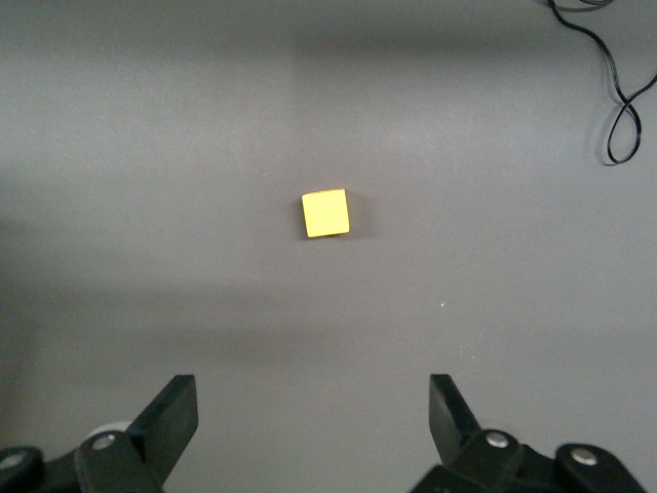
Please report the distance between the lens and point (571,233). In centimeters, please. No need to be exact. Answer: 50 cm or so.
How far back from the lens is point (316,88) in centimeters? No need to be exact. Answer: About 48 cm.
What is the distance between the camera and point (249,307) in centimeters? No need to be exact. Answer: Its depth is about 53 cm.
Give me the depth of point (396,179). In centimeters, please. No need to be exact. Answer: Roughly 50 cm.
Taking depth into account, what's the distance between point (2,274) and point (249,307) in centimeters? No need to be exact. Answer: ~34 cm
distance from point (396,179) to point (613,434) in centimeters? No need to be exact. Answer: 47 cm
